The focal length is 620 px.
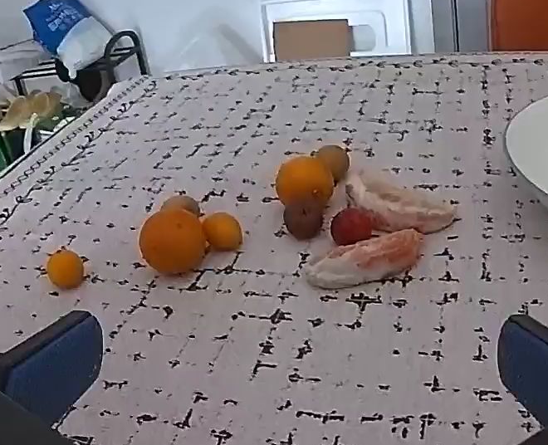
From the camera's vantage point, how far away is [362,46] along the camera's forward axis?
6.158ft

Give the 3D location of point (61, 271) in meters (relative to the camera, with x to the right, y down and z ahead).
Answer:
(-0.139, 0.033, 0.390)

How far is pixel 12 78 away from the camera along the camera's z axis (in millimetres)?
2094

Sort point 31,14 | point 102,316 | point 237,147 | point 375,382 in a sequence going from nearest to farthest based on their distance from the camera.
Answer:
1. point 375,382
2. point 102,316
3. point 237,147
4. point 31,14

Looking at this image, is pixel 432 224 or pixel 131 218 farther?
pixel 131 218

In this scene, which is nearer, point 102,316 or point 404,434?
point 404,434

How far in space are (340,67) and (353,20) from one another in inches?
50.29

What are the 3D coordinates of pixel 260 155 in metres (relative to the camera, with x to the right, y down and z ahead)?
(-0.011, -0.054, 0.500)

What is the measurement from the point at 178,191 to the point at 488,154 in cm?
23.7

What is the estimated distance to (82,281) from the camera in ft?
1.314

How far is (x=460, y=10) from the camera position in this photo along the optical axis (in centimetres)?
174.0

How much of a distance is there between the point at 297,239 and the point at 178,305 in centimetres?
9.0

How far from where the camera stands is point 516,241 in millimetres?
356

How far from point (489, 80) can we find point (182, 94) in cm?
33.1

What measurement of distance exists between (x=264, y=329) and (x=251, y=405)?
5.4cm

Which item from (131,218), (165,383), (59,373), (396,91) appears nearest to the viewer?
(59,373)

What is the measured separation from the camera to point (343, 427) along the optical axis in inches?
10.53

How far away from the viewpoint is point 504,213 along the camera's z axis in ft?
1.254

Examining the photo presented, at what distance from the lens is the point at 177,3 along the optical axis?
2.009 metres

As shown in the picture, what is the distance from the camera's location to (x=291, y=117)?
56.4cm

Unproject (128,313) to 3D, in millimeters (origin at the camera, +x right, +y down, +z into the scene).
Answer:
(-88, 55, 365)

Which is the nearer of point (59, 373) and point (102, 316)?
point (59, 373)

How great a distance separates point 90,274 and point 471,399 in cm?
26.1
